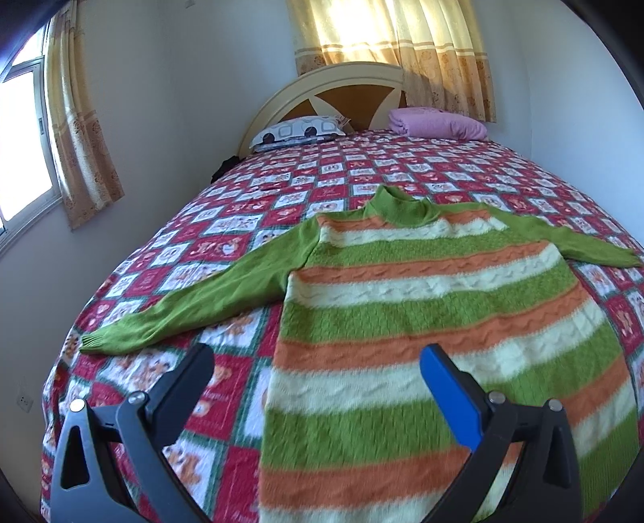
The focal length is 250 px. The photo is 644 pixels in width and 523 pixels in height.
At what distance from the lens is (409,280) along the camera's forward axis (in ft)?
0.88

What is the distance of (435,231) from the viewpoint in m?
0.33

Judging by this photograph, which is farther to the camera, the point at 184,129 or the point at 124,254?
the point at 184,129

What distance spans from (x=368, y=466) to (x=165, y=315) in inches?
11.65

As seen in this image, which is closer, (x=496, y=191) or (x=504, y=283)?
(x=504, y=283)

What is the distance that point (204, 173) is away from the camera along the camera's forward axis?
1.78 metres

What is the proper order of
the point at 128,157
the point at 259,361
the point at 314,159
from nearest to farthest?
the point at 259,361
the point at 314,159
the point at 128,157

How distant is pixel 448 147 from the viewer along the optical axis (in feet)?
2.81

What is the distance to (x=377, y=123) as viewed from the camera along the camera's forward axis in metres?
1.41

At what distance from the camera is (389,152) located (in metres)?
0.84

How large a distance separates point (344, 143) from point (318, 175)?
0.53 meters

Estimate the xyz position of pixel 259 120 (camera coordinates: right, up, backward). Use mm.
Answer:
(-393, 1098, -1501)

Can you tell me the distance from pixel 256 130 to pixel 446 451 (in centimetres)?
190.7

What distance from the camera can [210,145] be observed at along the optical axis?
1642mm

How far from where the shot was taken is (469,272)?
25.4 centimetres

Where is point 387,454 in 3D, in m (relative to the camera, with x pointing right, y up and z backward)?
(0.050, -0.124, -0.129)

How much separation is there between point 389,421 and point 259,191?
65.9 cm
